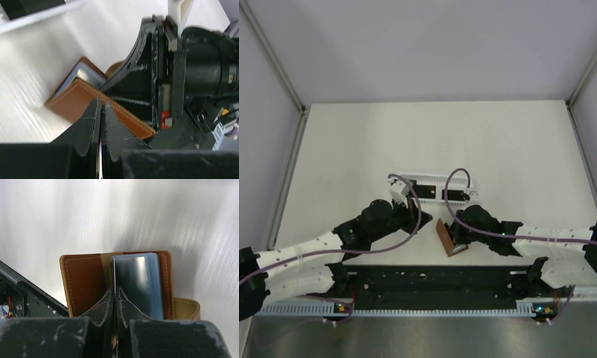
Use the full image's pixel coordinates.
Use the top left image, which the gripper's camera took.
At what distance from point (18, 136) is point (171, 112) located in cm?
16.0

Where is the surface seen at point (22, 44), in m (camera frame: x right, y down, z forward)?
(-0.115, -0.054, 0.250)

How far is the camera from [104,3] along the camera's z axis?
13.50 inches

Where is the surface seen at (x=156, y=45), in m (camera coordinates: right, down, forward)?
(0.032, -0.038, 0.195)

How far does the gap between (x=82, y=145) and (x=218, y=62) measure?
16.7 centimetres

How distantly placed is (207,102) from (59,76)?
0.300 meters

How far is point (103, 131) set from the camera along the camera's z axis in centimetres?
9.3

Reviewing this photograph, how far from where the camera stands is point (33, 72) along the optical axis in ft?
0.829

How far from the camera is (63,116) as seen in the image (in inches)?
10.00

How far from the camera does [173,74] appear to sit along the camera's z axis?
0.194 meters

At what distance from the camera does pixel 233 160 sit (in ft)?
0.113

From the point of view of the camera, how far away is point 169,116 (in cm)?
21.8

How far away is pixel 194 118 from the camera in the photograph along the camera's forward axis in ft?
1.346

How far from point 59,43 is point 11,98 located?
95 mm

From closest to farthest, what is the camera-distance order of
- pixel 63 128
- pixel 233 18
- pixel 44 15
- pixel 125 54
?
pixel 44 15 < pixel 63 128 < pixel 125 54 < pixel 233 18

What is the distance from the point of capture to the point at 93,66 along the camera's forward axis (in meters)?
0.275

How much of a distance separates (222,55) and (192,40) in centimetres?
2.9

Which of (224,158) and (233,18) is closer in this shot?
(224,158)

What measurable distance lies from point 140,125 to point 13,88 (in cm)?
14.3

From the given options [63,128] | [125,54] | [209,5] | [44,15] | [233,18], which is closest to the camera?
[44,15]

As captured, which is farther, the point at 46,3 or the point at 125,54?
the point at 125,54

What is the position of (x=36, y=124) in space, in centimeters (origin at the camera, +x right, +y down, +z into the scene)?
(-9.4, 3.9, 24.5)

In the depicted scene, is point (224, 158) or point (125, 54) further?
point (125, 54)
